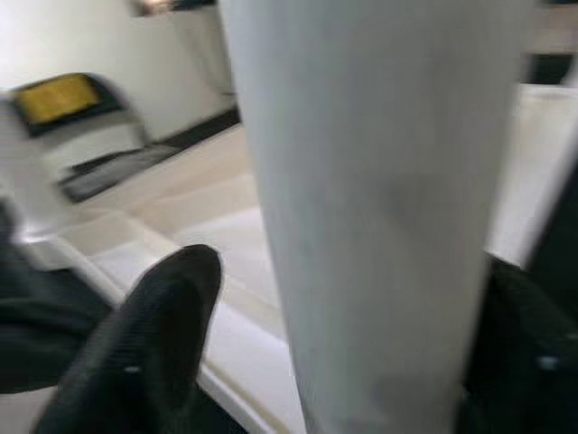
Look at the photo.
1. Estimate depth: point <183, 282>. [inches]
Somewhere near 2.9 inches.
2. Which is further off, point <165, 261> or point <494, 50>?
Farther: point <165, 261>
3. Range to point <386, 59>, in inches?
It's roughly 1.6 inches from the lens.
